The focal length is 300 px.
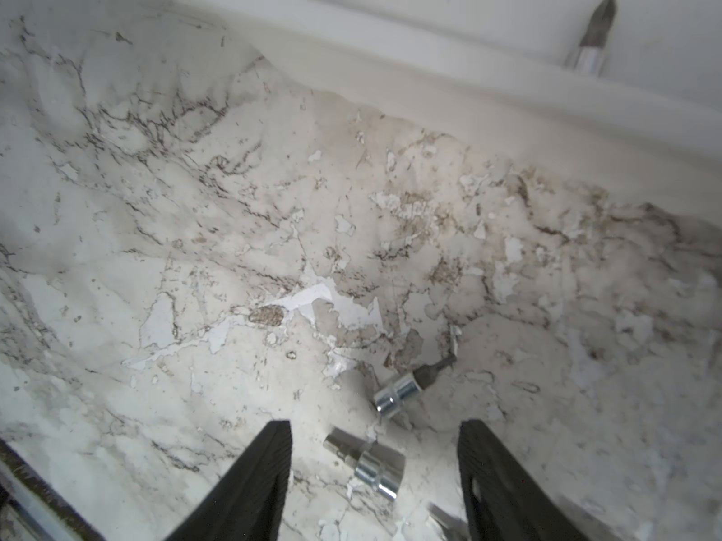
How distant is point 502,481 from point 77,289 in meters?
0.214

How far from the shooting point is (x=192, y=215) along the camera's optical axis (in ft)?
0.476

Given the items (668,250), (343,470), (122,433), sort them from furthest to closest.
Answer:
(122,433), (343,470), (668,250)

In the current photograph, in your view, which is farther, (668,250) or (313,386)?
(313,386)

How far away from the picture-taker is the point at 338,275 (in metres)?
0.127

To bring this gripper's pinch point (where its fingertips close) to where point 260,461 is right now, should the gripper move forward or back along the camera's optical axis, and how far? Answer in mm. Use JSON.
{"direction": "back", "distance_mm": 18}

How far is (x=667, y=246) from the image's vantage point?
0.096 metres

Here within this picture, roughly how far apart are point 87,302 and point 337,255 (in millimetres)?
145

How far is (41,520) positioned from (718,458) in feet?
1.042

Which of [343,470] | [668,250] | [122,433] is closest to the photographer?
[668,250]

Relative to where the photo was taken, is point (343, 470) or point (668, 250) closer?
point (668, 250)

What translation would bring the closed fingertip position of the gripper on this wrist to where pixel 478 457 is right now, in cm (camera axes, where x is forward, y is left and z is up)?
(-1.1, -3.0, 0.1)

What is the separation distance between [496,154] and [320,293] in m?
0.084

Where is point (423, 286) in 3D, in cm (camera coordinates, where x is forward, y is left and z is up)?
(11.7, -2.4, -0.6)

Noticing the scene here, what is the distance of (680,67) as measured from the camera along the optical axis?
0.297 ft

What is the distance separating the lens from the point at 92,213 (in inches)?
6.40

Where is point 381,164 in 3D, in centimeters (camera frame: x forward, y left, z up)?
(12.0, -0.8, 3.9)

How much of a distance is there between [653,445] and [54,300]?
281 millimetres

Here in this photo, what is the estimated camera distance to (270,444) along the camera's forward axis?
0.278ft

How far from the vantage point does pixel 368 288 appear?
0.123 m

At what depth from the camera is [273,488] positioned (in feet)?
0.287

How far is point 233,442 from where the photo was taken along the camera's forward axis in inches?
5.68

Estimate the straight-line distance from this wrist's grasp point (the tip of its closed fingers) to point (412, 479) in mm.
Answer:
42

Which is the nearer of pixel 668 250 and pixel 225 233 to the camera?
pixel 668 250

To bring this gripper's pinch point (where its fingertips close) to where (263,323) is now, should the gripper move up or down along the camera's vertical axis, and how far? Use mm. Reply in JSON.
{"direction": "up", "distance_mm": 28}

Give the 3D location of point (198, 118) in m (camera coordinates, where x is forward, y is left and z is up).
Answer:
(0.142, 0.075, 0.066)

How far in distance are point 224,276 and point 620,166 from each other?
0.157 meters
